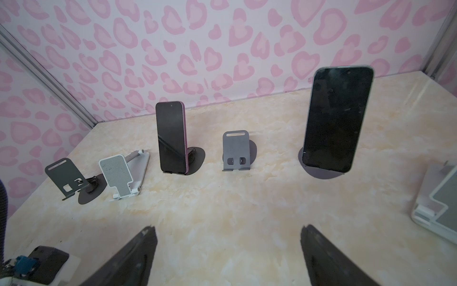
Query: Would at least one of these be false in the camera view: 'the tall phone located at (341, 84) is right of the gripper', 'the gripper is left of the tall phone'?
Result: no
Query: A gripper heading camera-right to come level with the tall phone halts here. Which error is this, overshot or stopped short?
Result: stopped short
